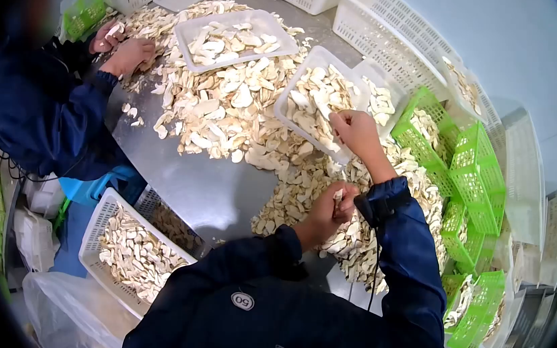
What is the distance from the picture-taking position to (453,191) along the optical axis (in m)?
0.484

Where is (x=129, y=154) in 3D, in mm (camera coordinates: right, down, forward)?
(-362, -43, 401)

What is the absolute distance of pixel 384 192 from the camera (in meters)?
0.300

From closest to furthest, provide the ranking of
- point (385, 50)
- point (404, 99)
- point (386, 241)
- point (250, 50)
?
point (386, 241) < point (250, 50) < point (385, 50) < point (404, 99)

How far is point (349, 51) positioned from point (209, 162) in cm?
58.1

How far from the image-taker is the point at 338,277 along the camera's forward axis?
0.433m

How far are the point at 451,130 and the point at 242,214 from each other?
2.406ft

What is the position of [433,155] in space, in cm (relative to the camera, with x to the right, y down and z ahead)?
(43.1, -4.6, 45.3)

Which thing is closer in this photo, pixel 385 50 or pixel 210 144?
pixel 210 144

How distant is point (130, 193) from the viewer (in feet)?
3.019

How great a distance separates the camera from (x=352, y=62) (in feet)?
1.885

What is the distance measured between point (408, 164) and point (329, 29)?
0.550 m

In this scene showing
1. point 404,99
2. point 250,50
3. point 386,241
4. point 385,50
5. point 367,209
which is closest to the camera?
point 386,241

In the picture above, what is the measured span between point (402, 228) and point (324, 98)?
288mm

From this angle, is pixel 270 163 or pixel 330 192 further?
pixel 270 163

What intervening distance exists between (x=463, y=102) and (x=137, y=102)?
0.928 meters

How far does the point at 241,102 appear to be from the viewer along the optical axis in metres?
0.401

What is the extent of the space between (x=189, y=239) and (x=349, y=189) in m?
0.915

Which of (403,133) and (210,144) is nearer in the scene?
(210,144)

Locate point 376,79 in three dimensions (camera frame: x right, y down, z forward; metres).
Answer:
(0.321, -0.309, 0.573)

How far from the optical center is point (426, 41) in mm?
597

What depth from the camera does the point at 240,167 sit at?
1.451 ft

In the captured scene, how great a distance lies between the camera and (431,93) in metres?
0.494
